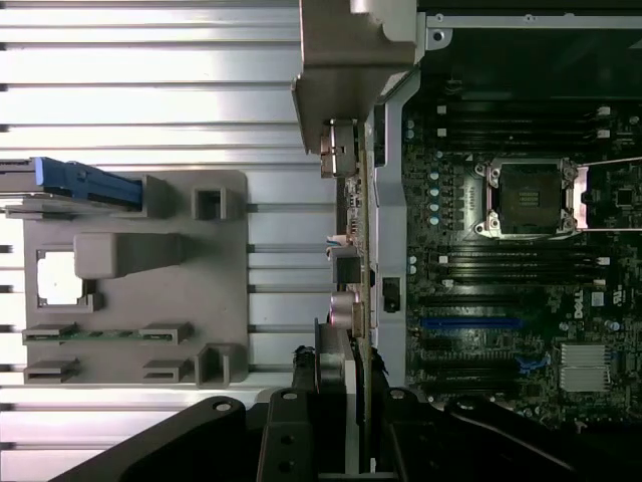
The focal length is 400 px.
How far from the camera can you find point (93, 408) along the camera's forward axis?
1.285 ft

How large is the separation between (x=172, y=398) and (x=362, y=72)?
38.7 centimetres

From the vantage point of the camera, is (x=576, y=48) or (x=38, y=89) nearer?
(x=576, y=48)

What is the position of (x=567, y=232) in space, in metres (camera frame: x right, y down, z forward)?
(0.231, -0.012, 0.365)

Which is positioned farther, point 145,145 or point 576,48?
point 145,145

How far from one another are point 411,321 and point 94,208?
11.54 inches

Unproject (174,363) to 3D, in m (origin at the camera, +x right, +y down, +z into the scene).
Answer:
(-0.139, 0.112, 0.374)

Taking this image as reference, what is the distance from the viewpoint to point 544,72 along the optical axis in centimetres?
29.8

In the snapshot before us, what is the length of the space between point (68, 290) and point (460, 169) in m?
0.382

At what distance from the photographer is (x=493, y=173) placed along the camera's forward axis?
0.361 metres

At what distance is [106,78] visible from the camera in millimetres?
387

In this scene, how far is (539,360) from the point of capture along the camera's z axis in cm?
36.8

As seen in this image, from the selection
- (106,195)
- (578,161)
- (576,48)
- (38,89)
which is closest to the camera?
(576,48)

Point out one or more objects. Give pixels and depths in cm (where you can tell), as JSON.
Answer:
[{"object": "memory stick", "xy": [101, 336], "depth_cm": 36.5}, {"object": "bracket", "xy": [347, 70], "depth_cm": 9.4}, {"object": "gpu", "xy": [343, 264]}]

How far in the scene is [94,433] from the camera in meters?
0.392

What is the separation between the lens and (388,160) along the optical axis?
234mm

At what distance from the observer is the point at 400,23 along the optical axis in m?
0.217

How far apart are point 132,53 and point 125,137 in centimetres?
8.2
